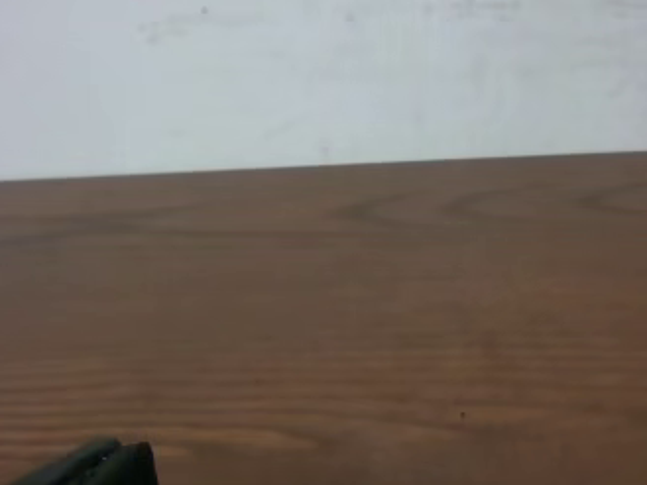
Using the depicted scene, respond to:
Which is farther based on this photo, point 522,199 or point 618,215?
point 522,199

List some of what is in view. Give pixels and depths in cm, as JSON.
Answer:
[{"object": "pale wall", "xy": [445, 14], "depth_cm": 54.1}]

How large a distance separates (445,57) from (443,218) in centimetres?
15.5

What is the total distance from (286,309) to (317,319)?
25 millimetres

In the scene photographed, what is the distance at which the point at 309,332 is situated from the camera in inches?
15.66

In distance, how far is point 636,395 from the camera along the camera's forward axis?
1.031 feet

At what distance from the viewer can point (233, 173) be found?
620 millimetres

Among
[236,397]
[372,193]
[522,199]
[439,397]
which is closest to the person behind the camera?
[439,397]

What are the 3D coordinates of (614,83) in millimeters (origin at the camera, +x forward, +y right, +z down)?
(551, 266, -148)

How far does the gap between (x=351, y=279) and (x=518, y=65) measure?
0.263m

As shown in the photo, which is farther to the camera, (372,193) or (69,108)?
(69,108)

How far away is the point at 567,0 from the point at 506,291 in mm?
282

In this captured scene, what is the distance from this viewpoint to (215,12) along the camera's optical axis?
56.1 cm

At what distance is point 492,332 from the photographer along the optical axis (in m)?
0.376

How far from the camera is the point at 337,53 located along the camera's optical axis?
0.566m

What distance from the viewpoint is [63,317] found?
44.6 centimetres

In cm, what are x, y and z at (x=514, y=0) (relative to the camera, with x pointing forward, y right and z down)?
(52.9, 16.3, -20.8)

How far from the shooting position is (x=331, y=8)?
54.9cm
